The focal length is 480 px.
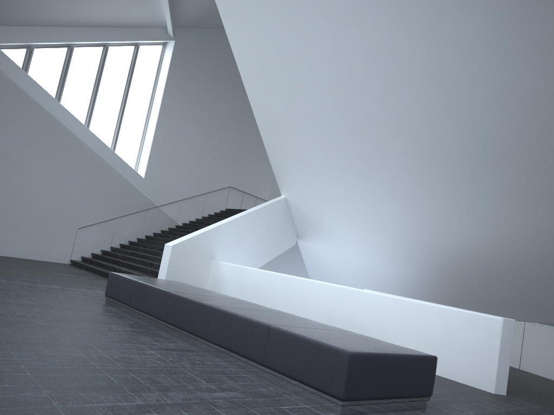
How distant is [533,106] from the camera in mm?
7273

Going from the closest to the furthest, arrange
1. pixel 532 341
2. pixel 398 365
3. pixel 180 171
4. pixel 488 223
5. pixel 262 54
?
pixel 398 365 < pixel 488 223 < pixel 532 341 < pixel 262 54 < pixel 180 171

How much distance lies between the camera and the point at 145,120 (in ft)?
64.1

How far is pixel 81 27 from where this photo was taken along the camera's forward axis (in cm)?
1633

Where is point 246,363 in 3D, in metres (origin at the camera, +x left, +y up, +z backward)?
(0.34, -1.75, -5.37)

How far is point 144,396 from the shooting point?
379cm

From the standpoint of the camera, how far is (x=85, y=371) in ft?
13.7

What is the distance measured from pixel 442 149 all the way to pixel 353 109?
91.5 inches

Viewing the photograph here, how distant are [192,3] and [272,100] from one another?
25.6 feet

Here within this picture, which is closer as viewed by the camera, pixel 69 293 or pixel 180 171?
pixel 69 293

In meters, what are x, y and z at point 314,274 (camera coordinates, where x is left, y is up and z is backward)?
(-1.52, -2.74, -19.66)

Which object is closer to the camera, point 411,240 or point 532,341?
point 532,341

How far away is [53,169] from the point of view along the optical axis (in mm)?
15905

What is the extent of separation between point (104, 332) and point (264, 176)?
20.0m

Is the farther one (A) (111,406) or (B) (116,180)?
(B) (116,180)

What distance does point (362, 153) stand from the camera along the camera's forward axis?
1155 cm

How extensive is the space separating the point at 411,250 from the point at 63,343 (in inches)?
377

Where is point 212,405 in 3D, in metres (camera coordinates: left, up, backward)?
(0.52, -1.61, -3.90)

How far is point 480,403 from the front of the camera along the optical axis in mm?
6017

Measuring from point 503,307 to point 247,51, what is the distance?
897cm

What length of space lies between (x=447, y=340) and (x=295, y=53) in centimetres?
704

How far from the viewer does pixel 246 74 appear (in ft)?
44.3

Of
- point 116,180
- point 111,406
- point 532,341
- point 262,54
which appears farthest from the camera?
point 116,180
